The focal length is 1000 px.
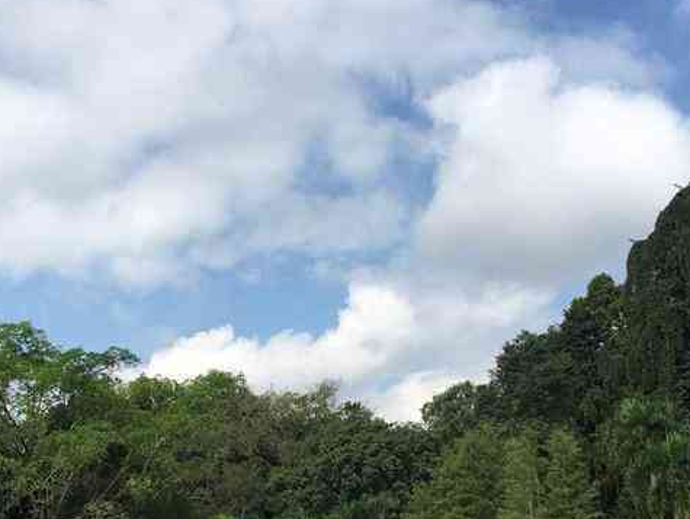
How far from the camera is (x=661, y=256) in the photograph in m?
46.1

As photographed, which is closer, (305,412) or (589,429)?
(589,429)

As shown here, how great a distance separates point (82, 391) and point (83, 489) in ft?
36.1

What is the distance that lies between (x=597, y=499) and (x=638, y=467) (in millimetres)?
7134

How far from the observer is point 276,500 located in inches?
1765

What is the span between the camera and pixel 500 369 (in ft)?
183

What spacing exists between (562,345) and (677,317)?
27.4ft

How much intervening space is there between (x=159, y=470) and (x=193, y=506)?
497cm

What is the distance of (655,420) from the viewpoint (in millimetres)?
31243

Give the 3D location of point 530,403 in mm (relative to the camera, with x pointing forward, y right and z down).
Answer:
(49195, 9134, 7117)

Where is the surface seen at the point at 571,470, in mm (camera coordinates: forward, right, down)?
(32863, 7490, 6983)

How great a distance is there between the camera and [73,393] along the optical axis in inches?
1655

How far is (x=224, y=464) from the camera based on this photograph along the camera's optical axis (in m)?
49.1

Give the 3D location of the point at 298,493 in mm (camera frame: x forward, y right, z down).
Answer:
(43500, -2059, 10344)

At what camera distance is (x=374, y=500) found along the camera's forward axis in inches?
1588

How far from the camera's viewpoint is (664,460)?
30.1 m

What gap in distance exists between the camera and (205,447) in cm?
4880

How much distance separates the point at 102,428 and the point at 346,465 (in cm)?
1133

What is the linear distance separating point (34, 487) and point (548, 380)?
26847 millimetres
